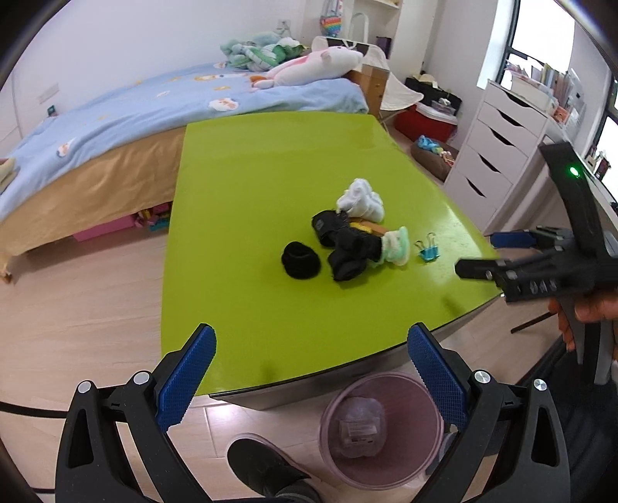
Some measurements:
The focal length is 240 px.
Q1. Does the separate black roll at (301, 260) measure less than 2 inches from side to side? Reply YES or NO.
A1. YES

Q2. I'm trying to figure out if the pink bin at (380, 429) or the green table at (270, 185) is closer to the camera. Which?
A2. green table

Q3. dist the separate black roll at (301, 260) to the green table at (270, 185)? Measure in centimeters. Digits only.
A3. 15.4

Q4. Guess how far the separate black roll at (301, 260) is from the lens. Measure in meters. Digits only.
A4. 0.220

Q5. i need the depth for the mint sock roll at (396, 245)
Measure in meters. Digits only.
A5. 0.228

